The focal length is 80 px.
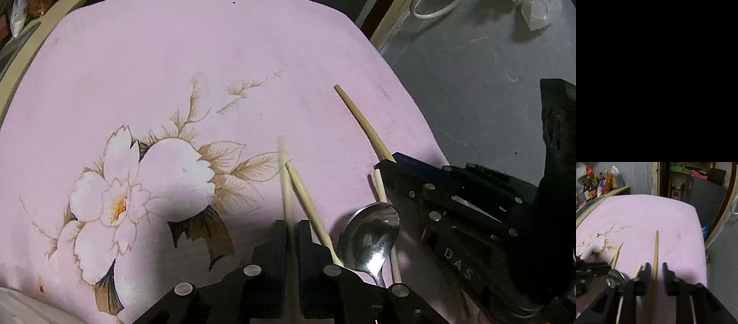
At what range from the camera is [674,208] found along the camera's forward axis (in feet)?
0.761

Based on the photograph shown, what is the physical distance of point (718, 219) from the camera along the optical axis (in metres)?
0.613

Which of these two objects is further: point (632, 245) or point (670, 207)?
point (670, 207)

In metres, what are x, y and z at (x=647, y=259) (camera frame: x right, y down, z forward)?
(-0.017, 0.029, 0.131)

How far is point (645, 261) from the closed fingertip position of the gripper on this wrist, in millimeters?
20

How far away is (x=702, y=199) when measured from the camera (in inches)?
28.74

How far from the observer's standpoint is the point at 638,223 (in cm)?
18.6

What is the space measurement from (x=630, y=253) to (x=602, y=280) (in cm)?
8.0

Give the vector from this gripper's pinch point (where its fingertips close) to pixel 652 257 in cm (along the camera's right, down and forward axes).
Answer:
(-0.7, -1.5, 0.6)

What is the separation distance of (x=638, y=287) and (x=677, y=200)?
1635 mm

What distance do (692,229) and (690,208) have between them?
0.126 metres

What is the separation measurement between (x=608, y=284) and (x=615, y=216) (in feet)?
0.634

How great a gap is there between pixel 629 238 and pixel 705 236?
1.024m

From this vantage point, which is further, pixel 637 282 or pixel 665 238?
pixel 665 238

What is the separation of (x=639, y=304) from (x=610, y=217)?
0.811ft

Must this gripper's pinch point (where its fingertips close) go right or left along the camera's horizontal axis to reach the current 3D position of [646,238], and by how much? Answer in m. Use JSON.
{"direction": "left", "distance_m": 0.020}

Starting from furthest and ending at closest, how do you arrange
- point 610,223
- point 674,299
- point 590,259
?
1. point 610,223
2. point 590,259
3. point 674,299

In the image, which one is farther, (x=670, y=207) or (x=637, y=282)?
(x=670, y=207)

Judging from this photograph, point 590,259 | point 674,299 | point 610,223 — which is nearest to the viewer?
point 674,299

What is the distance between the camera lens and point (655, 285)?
0.106 m

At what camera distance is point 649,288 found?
0.337 ft

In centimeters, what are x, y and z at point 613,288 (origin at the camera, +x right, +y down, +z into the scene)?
(-4.3, 4.5, 5.8)

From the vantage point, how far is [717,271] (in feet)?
2.030

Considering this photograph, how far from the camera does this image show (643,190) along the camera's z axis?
0.553 metres

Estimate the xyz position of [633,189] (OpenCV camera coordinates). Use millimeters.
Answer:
(-204, -485, 546)

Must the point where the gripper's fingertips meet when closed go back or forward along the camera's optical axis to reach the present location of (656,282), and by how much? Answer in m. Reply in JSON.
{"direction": "back", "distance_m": 0.020}

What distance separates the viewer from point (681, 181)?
1.238 meters
